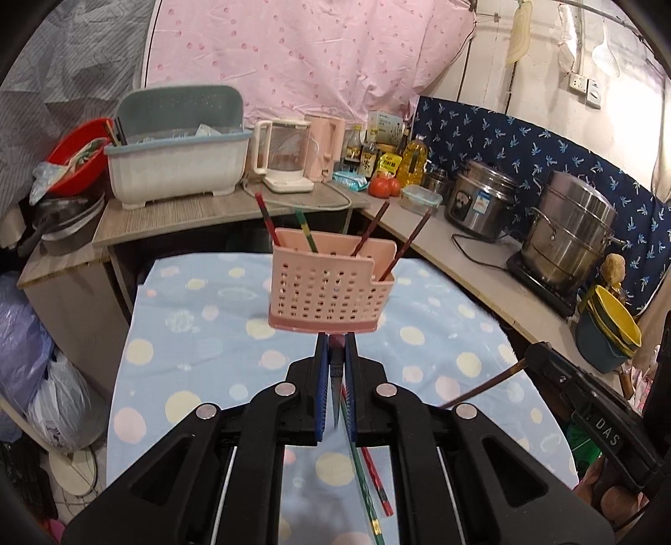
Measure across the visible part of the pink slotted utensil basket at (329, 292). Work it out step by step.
Real span ~ 17.8 cm
Edges: (271, 278), (391, 289)
Span in pixels = sqrt((391 - 271)**2 + (289 - 278)**2) = 121 px
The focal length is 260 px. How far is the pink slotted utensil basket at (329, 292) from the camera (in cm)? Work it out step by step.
Distance = focal length * real span / span in pixels = 260 * 17.8 / 121 = 38.2 cm
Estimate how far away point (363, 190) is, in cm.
99.6
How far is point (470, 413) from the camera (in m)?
0.061
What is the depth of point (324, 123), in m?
0.760
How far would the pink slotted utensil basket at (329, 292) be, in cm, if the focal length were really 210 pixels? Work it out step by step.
Distance = focal length * real span / span in pixels = 210 * 17.8 / 121 = 30.9 cm
